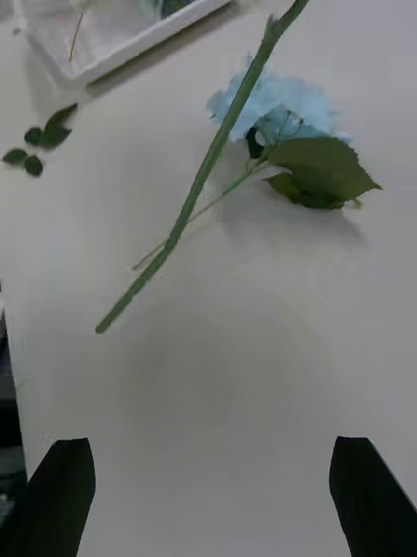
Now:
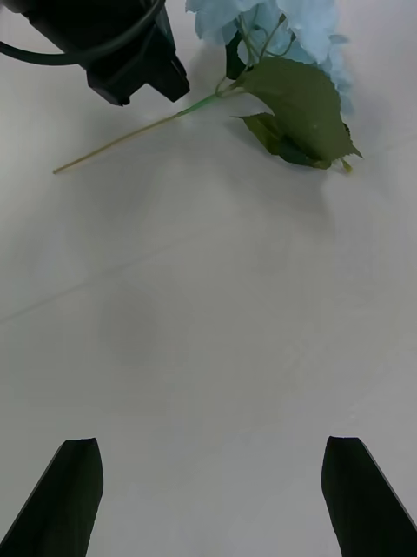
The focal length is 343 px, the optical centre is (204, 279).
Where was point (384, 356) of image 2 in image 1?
[393, 357]
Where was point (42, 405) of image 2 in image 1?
[125, 408]
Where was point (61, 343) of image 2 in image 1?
[136, 361]
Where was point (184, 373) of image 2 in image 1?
[231, 379]
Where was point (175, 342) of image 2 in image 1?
[223, 355]
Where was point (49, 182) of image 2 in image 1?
[120, 240]
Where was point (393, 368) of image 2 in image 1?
[401, 367]
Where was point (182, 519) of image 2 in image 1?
[237, 493]
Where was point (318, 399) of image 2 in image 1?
[340, 394]
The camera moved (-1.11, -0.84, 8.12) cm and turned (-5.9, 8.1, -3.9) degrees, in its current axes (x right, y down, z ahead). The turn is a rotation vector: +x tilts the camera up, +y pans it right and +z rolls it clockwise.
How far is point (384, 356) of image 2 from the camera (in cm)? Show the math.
Same point in image 1: (393, 357)
Lens distortion: small
Without the rotation = (393, 357) rotated by (5.9, -8.1, 3.9) degrees = (327, 327)
Disparity in x = 327 - 384 = -57 px
Pixels from centre = 327 - 204 = 123 px
Depth = (focal length × move right - pixels from centre × move ahead) / disparity = (343 × (-1.11) - 123 × 8.12) / (-57) = (-380.73 - 998.76) / (-57) = -1379.49 / (-57) = 24.2 cm
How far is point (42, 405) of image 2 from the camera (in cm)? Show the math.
Same point in image 1: (125, 408)
Lens distortion: small
Without the rotation = (125, 408) rotated by (5.9, -8.1, 3.9) degrees = (68, 367)
Disparity in y = 367 - 405 = -38 px
Pixels from centre = 367 - 279 = 88 px
Depth = (focal length × move down - pixels from centre × move ahead) / disparity = (343 × (-0.84) - 88 × 8.12) / (-38) = (-288.12 - 714.56) / (-38) = -1002.68 / (-38) = 26.4 cm
